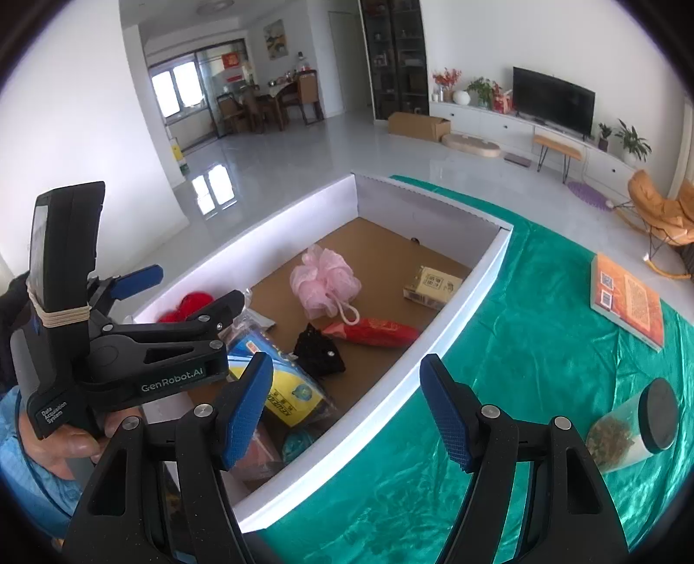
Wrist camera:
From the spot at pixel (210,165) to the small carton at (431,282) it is 360.9 cm.
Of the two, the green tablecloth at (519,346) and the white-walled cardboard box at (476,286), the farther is the green tablecloth.
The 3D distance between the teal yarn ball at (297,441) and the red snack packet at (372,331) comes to 15.4 cm.
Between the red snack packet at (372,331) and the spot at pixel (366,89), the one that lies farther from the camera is the spot at pixel (366,89).
